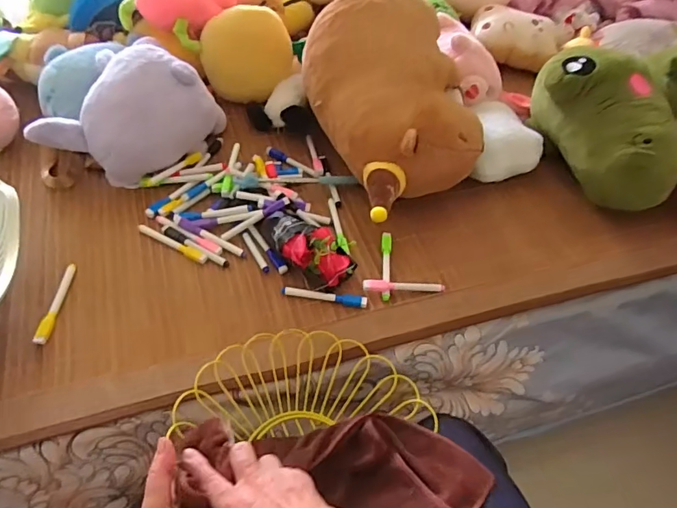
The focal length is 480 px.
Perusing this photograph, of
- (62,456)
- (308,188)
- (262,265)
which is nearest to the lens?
(62,456)

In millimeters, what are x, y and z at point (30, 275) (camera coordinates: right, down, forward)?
(-398, 27, 609)

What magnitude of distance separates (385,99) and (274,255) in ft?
0.85

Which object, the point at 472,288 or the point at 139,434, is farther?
the point at 472,288

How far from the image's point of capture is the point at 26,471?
1.673ft

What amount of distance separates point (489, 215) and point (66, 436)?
25.62 inches

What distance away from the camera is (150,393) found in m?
0.53

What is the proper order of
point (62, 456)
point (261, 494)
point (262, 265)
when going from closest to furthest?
point (261, 494) → point (62, 456) → point (262, 265)

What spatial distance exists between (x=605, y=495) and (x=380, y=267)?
1.29m

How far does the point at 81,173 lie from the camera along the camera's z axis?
0.73 metres

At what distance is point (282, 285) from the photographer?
64.3 centimetres

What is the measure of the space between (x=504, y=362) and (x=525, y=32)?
69.1cm

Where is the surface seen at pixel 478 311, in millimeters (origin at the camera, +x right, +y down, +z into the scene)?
(187, 77, 644)

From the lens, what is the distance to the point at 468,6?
1110mm

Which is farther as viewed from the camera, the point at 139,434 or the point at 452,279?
the point at 452,279

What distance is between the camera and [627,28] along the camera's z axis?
1050 millimetres

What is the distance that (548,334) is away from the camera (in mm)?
685

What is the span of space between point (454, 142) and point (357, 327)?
292mm

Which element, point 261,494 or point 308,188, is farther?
point 308,188

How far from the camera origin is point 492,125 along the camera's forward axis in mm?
801

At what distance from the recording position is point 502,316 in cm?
65.1

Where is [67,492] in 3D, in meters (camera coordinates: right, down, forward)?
(-0.304, 0.267, 0.525)

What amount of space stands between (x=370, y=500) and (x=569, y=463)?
1317 millimetres
